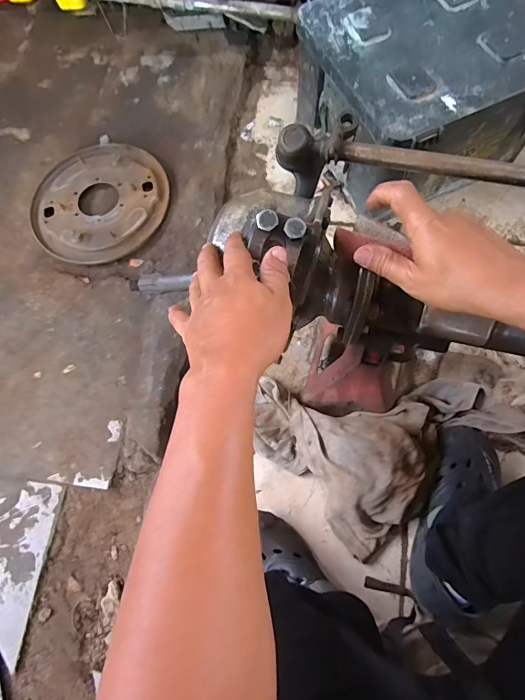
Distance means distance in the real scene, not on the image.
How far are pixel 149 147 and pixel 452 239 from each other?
787 millimetres

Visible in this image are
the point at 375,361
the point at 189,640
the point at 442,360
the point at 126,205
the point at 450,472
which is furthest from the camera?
the point at 126,205

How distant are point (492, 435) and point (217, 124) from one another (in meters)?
0.840

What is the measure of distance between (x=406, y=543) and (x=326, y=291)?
1.461 ft

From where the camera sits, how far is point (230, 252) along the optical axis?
0.328 m

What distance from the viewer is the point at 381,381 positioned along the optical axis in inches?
22.68

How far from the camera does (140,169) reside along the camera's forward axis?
829 mm

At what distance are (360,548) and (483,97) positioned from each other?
734 millimetres

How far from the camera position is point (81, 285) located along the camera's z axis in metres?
0.771

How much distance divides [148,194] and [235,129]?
263mm

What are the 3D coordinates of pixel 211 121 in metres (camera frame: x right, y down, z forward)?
(-0.113, -0.510, 0.860)

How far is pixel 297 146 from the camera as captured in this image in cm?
44.9

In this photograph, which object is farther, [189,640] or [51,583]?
[51,583]

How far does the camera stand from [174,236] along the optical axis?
79.0 centimetres

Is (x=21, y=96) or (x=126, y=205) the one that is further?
(x=21, y=96)

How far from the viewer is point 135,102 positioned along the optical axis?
2.946 feet

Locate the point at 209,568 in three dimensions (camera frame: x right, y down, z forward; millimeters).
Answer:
(-27, 111, 196)

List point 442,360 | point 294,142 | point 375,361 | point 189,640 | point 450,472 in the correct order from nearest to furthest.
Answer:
point 189,640 < point 294,142 < point 375,361 < point 450,472 < point 442,360

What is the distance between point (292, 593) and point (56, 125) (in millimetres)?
1049

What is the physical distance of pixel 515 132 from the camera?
0.697 m

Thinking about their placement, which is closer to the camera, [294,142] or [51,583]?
[294,142]

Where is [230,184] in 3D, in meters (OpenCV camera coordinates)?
(-0.070, -0.363, 0.845)

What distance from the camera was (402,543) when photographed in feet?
1.987
